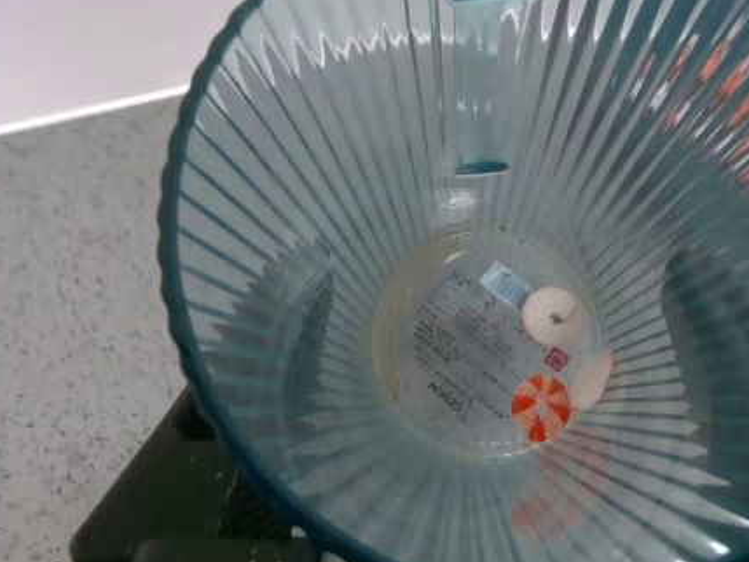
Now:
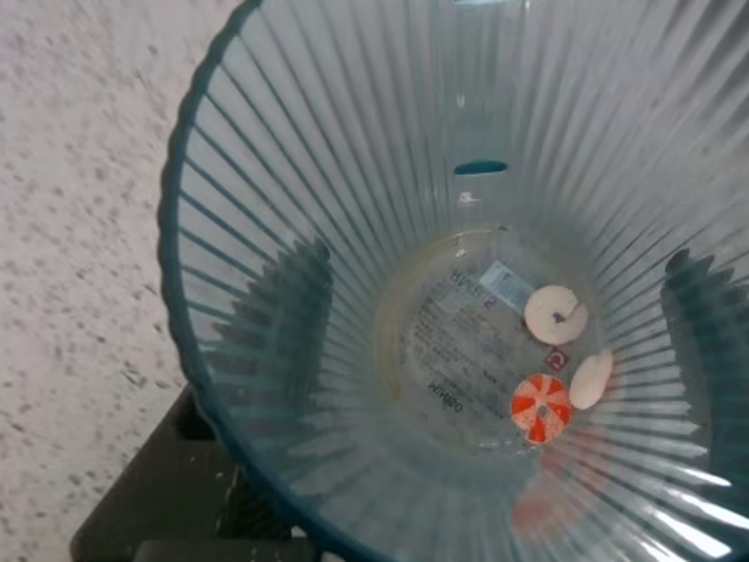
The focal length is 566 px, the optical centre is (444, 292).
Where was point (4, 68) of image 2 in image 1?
[130, 201]
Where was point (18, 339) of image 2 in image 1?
[141, 384]
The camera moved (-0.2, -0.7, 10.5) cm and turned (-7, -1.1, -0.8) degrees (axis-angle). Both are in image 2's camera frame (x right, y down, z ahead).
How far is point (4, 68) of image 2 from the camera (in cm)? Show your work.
In image 1: (130, 201)
Lens distortion: small
Corrected for the turn = (130, 201) rotated by (7, 1.1, 0.8) degrees = (137, 125)
Shift in x = 137 - 4 = 133 px
Pixels from centre = 137 - 444 = -307 px
Depth = (focal length * move right - pixels from centre * move ahead) / shift = (566 * (-0.2) - (-307) * 10.5) / 133 = (-113.2 - (-3223.5)) / 133 = 3110.3 / 133 = 23.4 cm
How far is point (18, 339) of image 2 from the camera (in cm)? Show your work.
In image 1: (141, 384)
Lens distortion: small
Corrected for the turn = (141, 384) rotated by (7, 1.1, 0.8) degrees = (158, 309)
Shift in x = 158 - 18 = 140 px
Pixels from centre = 158 - 444 = -286 px
Depth = (focal length * move right - pixels from centre * move ahead) / shift = (566 * (-0.2) - (-286) * 10.5) / 140 = (-113.2 - (-3003)) / 140 = 2889.8 / 140 = 20.6 cm
